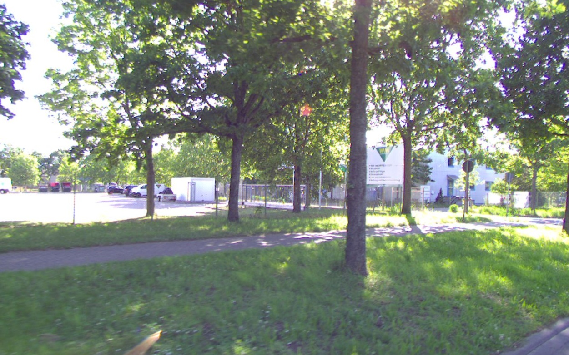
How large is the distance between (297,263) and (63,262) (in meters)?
3.96

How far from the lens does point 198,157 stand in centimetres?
5181

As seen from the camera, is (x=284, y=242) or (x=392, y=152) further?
(x=392, y=152)

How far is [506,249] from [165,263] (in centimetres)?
888

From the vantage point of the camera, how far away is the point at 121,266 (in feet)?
22.0

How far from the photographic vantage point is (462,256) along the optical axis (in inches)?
396

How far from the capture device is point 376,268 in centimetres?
779

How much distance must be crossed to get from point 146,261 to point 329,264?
304 centimetres

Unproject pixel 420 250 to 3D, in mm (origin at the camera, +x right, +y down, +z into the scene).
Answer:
(3032, 1611, 10783)

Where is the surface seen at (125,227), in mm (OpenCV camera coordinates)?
(-4614, 1404, 12613)

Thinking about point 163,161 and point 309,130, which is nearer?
point 309,130

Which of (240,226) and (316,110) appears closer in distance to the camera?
(240,226)

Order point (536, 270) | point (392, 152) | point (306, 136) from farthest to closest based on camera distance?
point (392, 152) > point (306, 136) > point (536, 270)

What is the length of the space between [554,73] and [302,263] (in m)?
11.0

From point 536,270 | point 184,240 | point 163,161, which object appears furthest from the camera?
point 163,161

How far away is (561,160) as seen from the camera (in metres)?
39.6

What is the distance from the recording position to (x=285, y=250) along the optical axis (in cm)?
929

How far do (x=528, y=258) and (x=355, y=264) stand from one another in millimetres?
5239

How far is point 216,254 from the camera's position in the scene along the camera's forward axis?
814 cm

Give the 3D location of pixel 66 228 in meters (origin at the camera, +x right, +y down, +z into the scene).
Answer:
(-5.92, 1.32, 11.56)

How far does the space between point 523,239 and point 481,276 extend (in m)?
8.73

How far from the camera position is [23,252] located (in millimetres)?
7922

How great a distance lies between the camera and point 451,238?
14032 millimetres
